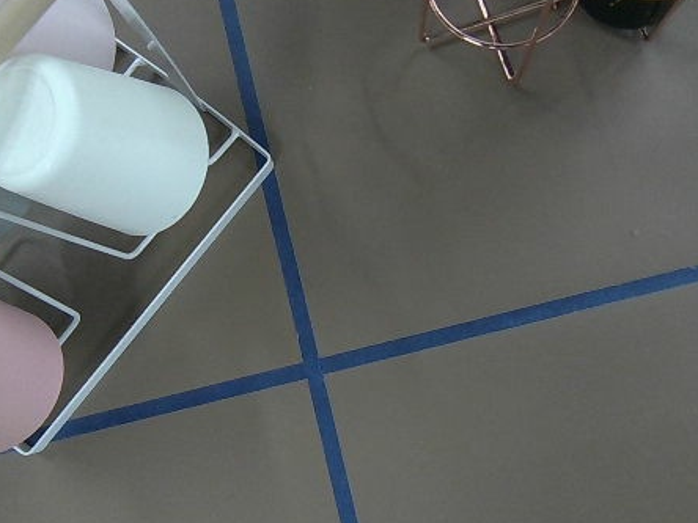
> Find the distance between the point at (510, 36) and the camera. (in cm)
about 46.1 centimetres
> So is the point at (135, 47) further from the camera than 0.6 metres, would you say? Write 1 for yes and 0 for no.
0
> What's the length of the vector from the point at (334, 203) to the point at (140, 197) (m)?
about 0.144 metres
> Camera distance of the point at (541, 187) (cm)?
about 44.6 centimetres
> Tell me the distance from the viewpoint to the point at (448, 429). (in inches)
about 16.8 inches
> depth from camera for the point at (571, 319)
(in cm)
about 43.3 centimetres
